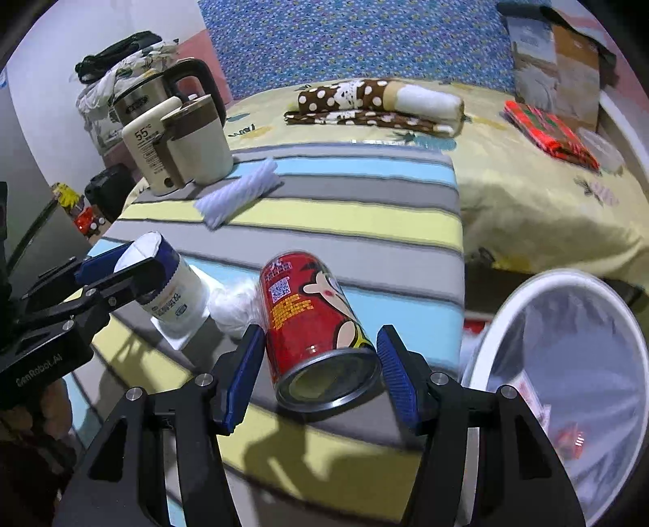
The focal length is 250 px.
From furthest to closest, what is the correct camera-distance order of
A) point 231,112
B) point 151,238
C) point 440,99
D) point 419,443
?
point 231,112 → point 440,99 → point 151,238 → point 419,443

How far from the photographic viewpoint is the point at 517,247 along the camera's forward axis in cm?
38.5

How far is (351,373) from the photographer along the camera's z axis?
0.112 metres

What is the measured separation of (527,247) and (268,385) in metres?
0.526

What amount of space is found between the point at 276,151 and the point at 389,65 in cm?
105.6

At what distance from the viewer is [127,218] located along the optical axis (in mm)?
370

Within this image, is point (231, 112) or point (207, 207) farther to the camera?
point (231, 112)

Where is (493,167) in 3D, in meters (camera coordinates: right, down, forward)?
(0.352, -0.204, 0.376)

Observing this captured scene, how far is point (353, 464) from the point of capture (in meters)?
0.108

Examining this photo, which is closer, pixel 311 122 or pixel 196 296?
pixel 196 296

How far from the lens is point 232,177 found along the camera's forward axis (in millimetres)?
354

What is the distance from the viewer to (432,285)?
0.566 feet

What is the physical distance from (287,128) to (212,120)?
41.3 centimetres

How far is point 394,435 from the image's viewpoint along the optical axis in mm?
114

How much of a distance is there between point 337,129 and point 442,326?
1.938 ft

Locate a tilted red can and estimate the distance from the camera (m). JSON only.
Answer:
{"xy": [312, 320], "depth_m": 0.110}

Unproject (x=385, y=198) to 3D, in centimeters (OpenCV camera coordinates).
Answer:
(7.1, -7.4, 24.6)

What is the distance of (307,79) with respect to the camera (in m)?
1.065
